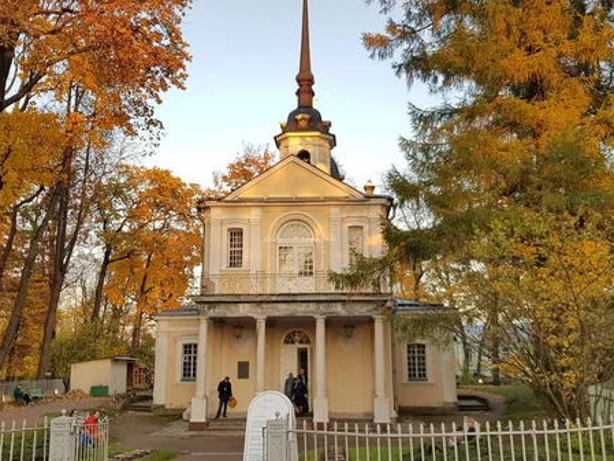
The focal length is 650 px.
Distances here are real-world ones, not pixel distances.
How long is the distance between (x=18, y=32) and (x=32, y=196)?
11697mm

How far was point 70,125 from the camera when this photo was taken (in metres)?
17.1

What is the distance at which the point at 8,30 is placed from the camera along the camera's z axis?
1329cm

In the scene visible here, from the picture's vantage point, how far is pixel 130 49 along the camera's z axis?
13.8 meters

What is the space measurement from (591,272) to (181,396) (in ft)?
59.4

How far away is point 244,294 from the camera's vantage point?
839 inches

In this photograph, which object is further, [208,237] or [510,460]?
[208,237]

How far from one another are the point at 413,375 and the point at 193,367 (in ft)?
28.0

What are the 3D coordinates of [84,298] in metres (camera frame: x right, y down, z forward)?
(-17.13, 5.26, 49.77)

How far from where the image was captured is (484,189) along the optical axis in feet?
46.4

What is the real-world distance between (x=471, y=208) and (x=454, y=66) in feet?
12.8

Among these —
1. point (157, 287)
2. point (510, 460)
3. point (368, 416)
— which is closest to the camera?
point (510, 460)

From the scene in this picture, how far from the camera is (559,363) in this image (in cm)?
1065

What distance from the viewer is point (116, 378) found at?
32.9 meters

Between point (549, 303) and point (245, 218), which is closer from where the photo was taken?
point (549, 303)

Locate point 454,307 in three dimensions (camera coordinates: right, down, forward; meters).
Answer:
(2.84, 1.48, 12.47)

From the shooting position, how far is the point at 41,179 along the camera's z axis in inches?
777

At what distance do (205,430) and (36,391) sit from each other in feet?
37.9

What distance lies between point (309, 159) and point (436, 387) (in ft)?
35.3

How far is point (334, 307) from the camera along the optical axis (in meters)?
21.0

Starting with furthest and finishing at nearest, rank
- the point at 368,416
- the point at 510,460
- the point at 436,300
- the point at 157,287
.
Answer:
1. the point at 157,287
2. the point at 368,416
3. the point at 436,300
4. the point at 510,460

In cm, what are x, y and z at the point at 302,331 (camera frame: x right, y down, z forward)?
(-15, 365, 2336)
